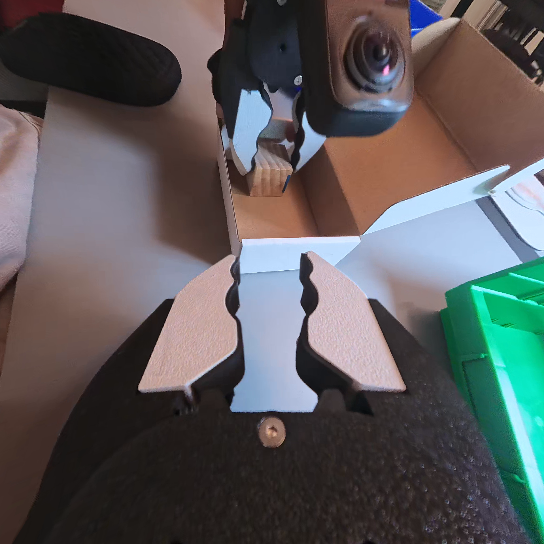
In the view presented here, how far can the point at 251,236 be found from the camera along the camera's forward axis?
234 mm

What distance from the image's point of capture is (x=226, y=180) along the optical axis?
200mm

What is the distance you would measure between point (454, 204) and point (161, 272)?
246 mm

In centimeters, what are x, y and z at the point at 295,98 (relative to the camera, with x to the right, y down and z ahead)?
(2.1, -15.4, 20.2)

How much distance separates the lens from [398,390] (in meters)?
0.06

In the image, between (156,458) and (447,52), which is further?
(447,52)

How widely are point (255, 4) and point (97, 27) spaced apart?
1.062 ft

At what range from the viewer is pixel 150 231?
212 mm

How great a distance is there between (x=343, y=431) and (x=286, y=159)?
0.24m

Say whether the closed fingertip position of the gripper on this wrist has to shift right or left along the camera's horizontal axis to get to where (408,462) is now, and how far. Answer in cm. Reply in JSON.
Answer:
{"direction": "right", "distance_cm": 2.7}

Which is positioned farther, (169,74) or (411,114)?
(169,74)

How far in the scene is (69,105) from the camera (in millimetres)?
253

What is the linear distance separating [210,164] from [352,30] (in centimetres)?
21.5

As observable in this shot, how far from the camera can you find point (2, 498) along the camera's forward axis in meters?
0.12

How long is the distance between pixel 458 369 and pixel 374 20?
26.1cm

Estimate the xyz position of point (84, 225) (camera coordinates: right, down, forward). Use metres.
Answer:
(-0.165, -0.041, 0.200)

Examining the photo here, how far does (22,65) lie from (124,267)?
0.27 m

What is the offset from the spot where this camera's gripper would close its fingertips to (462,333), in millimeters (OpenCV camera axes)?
(170, 63, 59)

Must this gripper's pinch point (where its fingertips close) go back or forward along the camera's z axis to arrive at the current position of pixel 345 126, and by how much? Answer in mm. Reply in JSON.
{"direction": "back", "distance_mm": 51}

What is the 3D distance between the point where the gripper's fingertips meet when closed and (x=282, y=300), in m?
0.08

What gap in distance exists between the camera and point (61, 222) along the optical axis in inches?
7.73

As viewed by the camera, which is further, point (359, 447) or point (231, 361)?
point (231, 361)

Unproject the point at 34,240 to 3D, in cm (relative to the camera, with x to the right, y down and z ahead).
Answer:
(-19.3, -2.5, 18.5)

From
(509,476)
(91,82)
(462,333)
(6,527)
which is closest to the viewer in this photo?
(6,527)

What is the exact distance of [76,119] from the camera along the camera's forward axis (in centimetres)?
24.7

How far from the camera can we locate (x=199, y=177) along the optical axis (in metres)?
0.25

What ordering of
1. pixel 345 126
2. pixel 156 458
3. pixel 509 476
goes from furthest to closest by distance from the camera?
pixel 509 476 → pixel 345 126 → pixel 156 458
